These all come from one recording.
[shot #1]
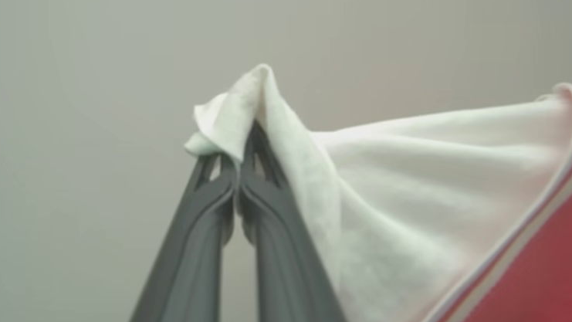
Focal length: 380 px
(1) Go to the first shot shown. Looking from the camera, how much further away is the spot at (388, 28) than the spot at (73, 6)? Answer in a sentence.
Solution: From the viewpoint, the spot at (388, 28) is farther than the spot at (73, 6) by approximately 0.077 m.
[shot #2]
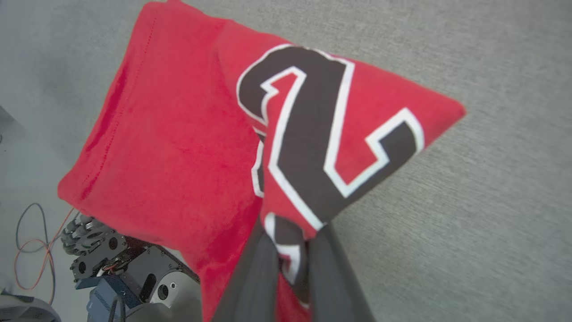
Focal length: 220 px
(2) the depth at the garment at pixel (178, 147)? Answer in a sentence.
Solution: The depth of the garment at pixel (178, 147) is 0.156 m.
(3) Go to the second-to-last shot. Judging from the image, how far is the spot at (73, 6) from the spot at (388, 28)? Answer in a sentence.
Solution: The distance of the spot at (73, 6) from the spot at (388, 28) is about 0.340 m.
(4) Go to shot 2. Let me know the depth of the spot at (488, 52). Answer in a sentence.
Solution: The depth of the spot at (488, 52) is 0.118 m.
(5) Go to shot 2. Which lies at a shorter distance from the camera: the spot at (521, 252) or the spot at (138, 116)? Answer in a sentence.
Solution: Comparing the spot at (521, 252) and the spot at (138, 116), the smaller distance from the camera belongs to the spot at (521, 252).
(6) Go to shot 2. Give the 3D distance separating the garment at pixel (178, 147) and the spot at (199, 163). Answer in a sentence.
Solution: In the real scene, the garment at pixel (178, 147) and the spot at (199, 163) are separated by 0.020 m, point to point.
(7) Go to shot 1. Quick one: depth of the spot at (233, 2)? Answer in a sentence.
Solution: Measured from the camera, the spot at (233, 2) is 0.375 m away.
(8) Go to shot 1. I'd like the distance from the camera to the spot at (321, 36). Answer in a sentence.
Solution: Measured from the camera, the spot at (321, 36) is 0.409 m away.
